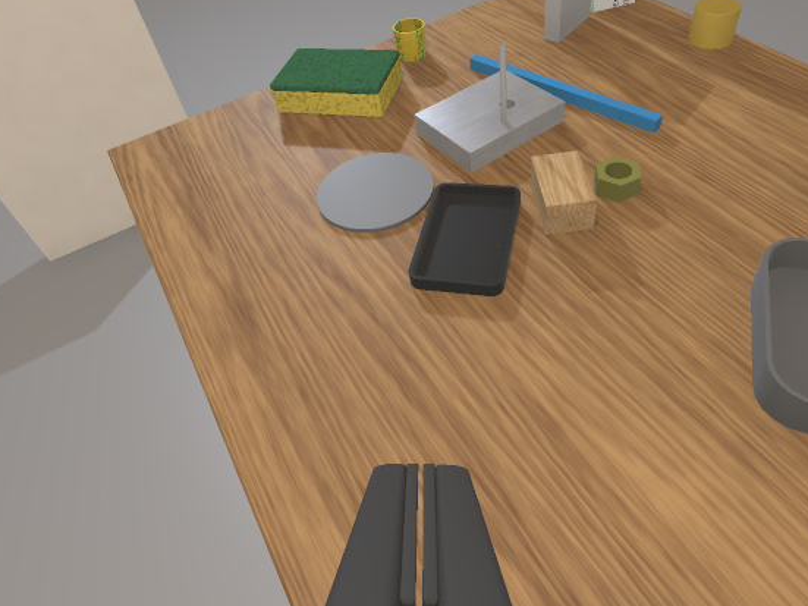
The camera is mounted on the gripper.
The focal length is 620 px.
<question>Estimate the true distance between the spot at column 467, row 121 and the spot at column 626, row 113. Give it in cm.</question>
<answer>13.9 cm.</answer>
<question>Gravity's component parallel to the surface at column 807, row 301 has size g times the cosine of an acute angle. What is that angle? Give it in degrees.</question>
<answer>90°.</answer>
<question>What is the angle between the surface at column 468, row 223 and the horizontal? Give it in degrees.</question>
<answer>0°.</answer>
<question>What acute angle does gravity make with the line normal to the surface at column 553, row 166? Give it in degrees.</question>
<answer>0°.</answer>
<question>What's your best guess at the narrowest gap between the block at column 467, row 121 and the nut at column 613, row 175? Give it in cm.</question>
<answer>7.7 cm.</answer>
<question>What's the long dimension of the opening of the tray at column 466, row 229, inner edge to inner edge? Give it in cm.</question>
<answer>10.1 cm.</answer>
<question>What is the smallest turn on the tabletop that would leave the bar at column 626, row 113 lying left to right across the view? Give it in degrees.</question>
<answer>44°.</answer>
